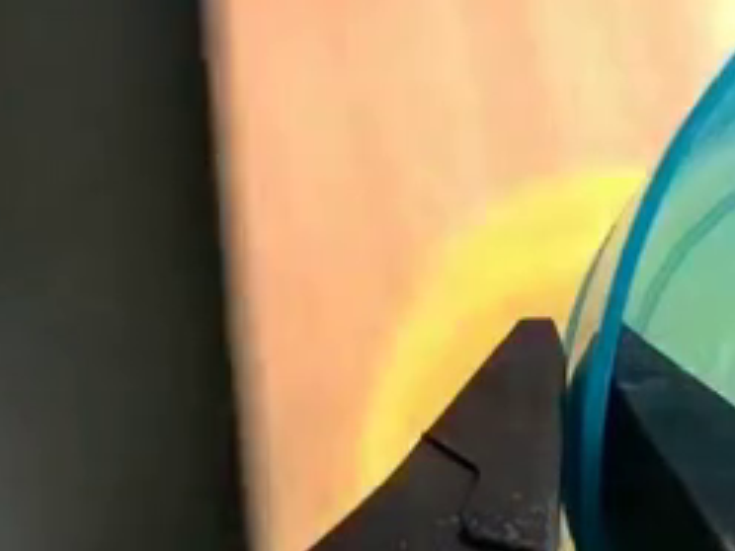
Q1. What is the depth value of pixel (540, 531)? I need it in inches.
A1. 2.5 in

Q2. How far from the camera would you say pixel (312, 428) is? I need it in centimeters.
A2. 21.7 cm

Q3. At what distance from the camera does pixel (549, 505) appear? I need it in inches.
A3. 2.6 in

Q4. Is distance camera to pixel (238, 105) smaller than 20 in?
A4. yes

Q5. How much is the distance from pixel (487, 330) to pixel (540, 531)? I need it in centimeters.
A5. 16.8 cm

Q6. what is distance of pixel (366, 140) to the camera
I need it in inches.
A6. 9.4 in

